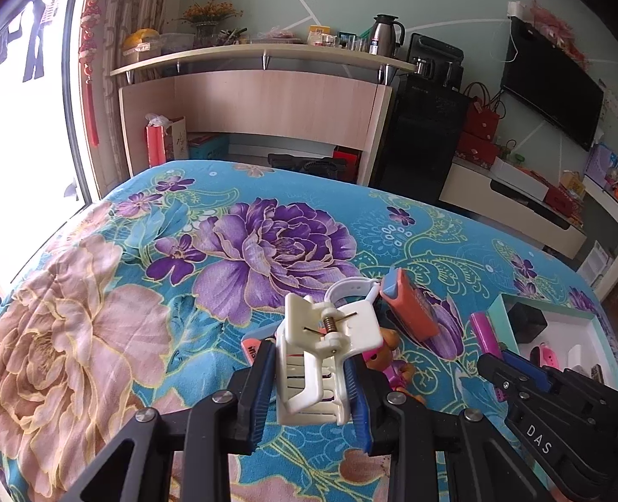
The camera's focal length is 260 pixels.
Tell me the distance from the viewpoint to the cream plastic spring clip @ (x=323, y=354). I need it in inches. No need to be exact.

4 inches

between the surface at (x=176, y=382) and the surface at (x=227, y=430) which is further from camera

the surface at (x=176, y=382)

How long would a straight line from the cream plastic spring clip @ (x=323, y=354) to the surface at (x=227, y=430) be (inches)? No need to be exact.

2 inches

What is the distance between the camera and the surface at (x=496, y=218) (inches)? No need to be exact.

49 inches

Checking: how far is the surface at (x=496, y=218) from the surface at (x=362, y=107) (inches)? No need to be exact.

39 inches

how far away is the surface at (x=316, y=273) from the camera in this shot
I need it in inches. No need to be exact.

11 inches

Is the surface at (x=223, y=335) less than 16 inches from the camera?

yes

